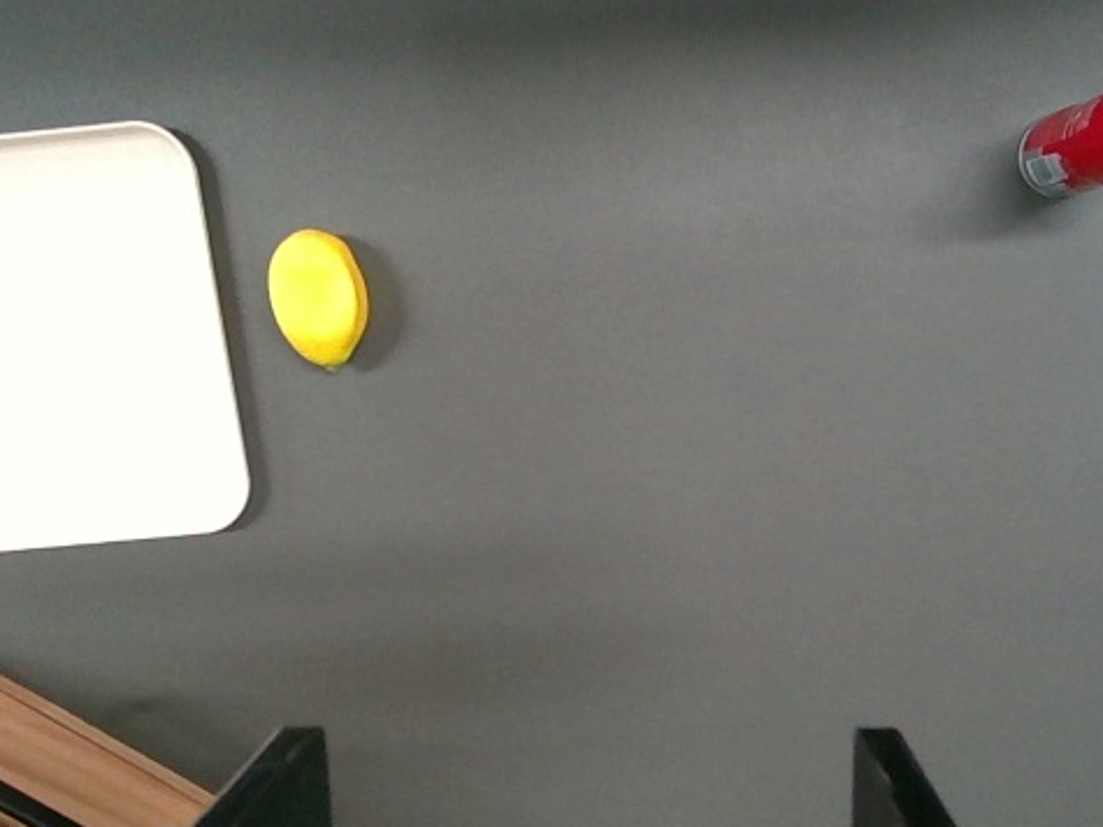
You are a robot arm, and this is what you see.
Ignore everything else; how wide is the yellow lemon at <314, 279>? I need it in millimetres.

58 mm

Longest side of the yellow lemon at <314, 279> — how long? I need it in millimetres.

82 mm

